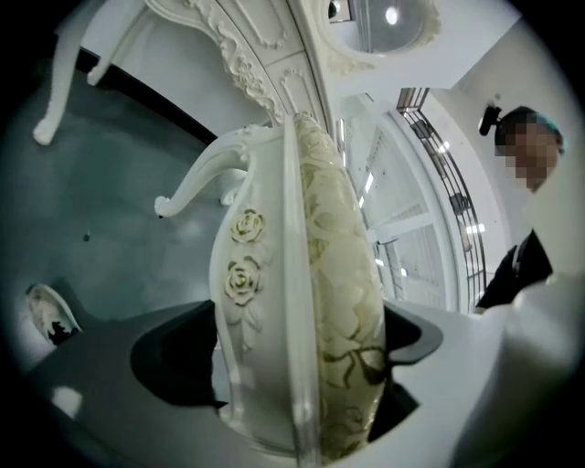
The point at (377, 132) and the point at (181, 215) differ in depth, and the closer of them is the point at (181, 215).
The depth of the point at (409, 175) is 2.10 m.
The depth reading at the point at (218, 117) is 0.61 m.
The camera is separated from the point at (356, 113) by 3.05 m.
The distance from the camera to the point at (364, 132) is 3.15 m.
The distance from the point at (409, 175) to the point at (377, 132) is 1.44 m.
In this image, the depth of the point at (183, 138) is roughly 0.58 m.
